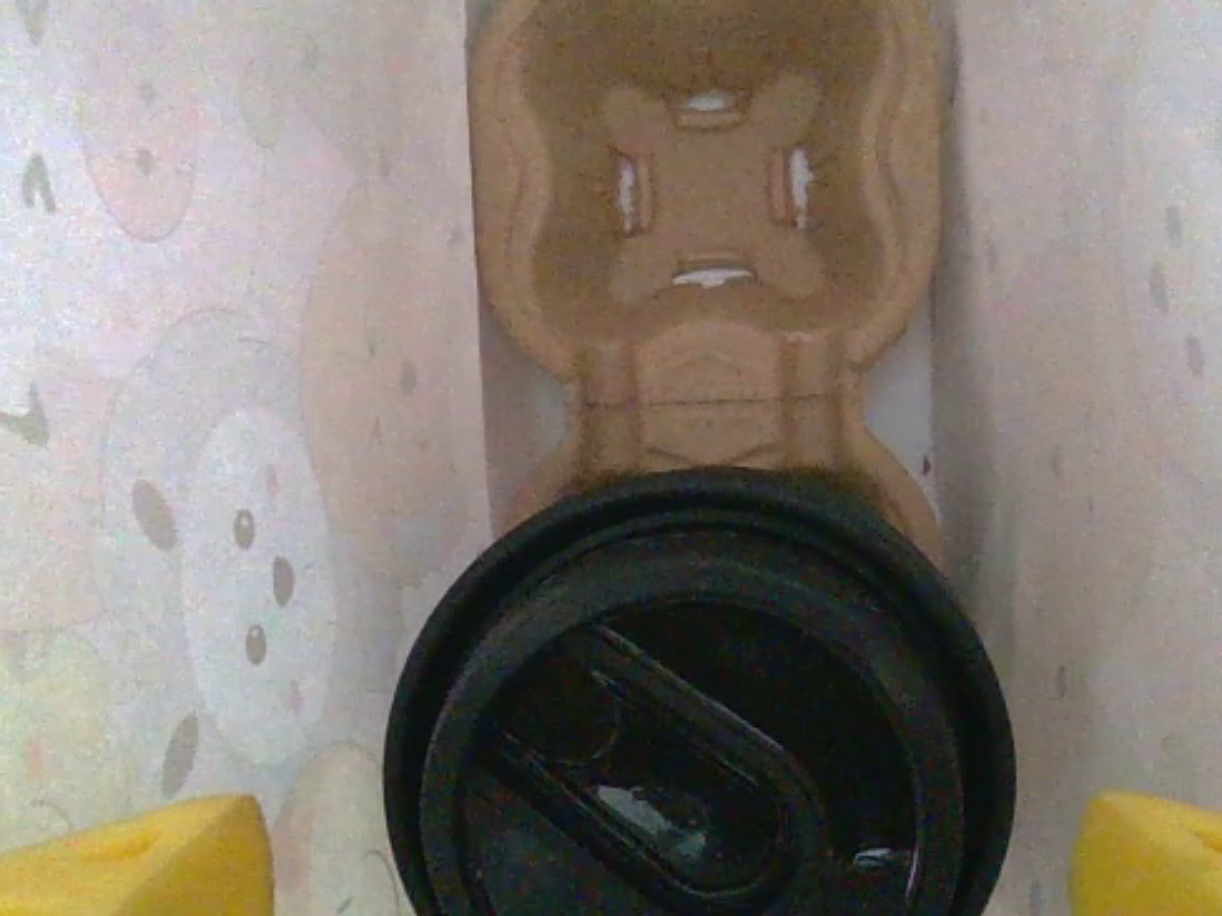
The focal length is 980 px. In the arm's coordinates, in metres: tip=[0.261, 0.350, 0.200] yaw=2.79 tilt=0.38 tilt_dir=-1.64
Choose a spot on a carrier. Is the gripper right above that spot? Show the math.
Carrier: at (708, 179)
Going straight down, the gripper lands at: (700, 719)
Offset right in the image: about -0.009 m
Offset up in the image: about 0.099 m
Image right, in the arm's axes = (cos(yaw), sin(yaw)) = (cos(2.79), sin(2.79)) = (-0.939, 0.344)
Image up, in the arm's axes = (-sin(yaw), cos(yaw)) = (-0.344, -0.939)
Move = offset right * image right + offset up * image up = -0.009 * (-0.939, 0.344) + 0.099 * (-0.344, -0.939) = (-0.026, -0.096) m
Goal = tip + move = (0.261, 0.350) + (-0.026, -0.096) = (0.235, 0.254) m
Length of the move = sqrt((-0.026)^2 + (-0.096)^2) = 0.099 m
Lined up (within 0.02 m)? 0.099 >= 0.02, so no
